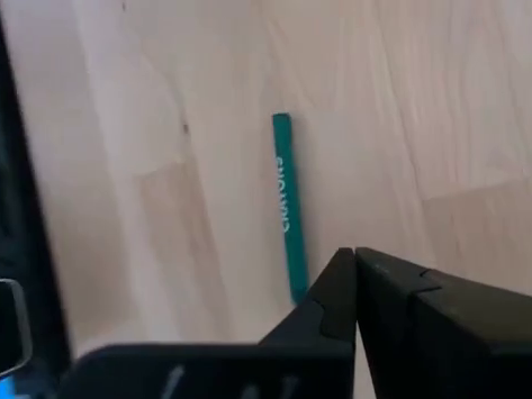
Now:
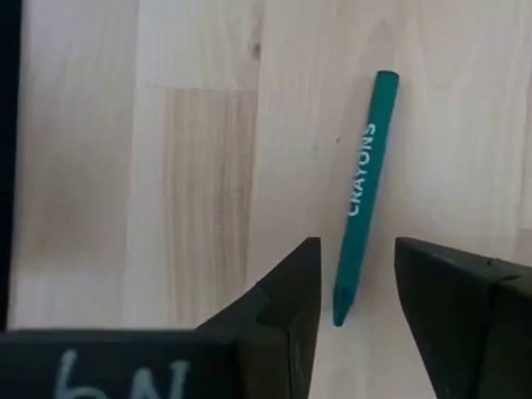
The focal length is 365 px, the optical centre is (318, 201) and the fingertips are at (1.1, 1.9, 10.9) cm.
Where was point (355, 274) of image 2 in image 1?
[304, 275]
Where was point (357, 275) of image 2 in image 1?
[305, 276]
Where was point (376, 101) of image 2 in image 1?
[277, 139]
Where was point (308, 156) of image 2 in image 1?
[242, 194]
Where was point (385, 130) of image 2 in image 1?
[290, 159]
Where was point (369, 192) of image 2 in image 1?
[293, 209]
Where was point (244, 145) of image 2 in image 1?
[197, 200]
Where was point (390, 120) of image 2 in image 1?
[292, 149]
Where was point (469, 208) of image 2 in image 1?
[376, 196]
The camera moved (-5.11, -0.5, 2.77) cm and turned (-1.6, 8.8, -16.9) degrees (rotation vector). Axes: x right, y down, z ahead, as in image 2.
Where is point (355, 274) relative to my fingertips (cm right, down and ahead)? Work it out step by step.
In image 1: (304, 275)
Lens distortion: small
Corrected for the turn = (304, 275) rotated by (1.6, -8.8, 16.9) degrees = (228, 250)
Shift in x = 228 − 355 = -127 px
Pixels from centre = 228 − 318 = -90 px
Depth = (focal length × move right − pixels from centre × move ahead) ÷ shift = (365 × (-5.11) − (-90) × 2.77) ÷ (-127) = (-1865.15 − (-249.3)) ÷ (-127) = -1615.85 ÷ (-127) = 12.7 cm
Right of the camera = (x − centre x) × depth ÷ focal length = (355 − 318) × 12.7 ÷ 365 = 1.3 cm
Down from the camera = (y − centre y) × depth ÷ focal length = (274 − 201) × 12.7 ÷ 365 = 2.5 cm
From the fingertips = (right, down, depth) − fingertips = (1.3, 2.5, 12.7) − (1.1, 1.9, 10.9) = (0.2, 0.6, 1.8) cm
If I closed now, would that point be between the fingertips? no
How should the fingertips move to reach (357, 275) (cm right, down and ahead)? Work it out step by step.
In image 1: (305, 276)
Lens distortion: small
Corrected for the turn = (305, 276) rotated by (1.6, -8.8, 16.9) degrees = (229, 252)
Shift in x = 229 − 357 = -128 px
Pixels from centre = 229 − 318 = -89 px
Depth = (focal length × move right − pixels from centre × move ahead) ÷ shift = (365 × (-5.11) − (-89) × 2.77) ÷ (-128) = (-1865.15 − (-246.53)) ÷ (-128) = -1618.62 ÷ (-128) = 12.6 cm
Right of the camera = (x − centre x) × depth ÷ focal length = (357 − 318) × 12.6 ÷ 365 = 1.3 cm
Down from the camera = (y − centre y) × depth ÷ focal length = (275 − 201) × 12.6 ÷ 365 = 2.6 cm
From the fingertips = (right, down, depth) − fingertips = (1.3, 2.6, 12.6) − (1.1, 1.9, 10.9) = (0.2, 0.7, 1.7) cm
If I closed now, would that point be between the fingertips? maybe
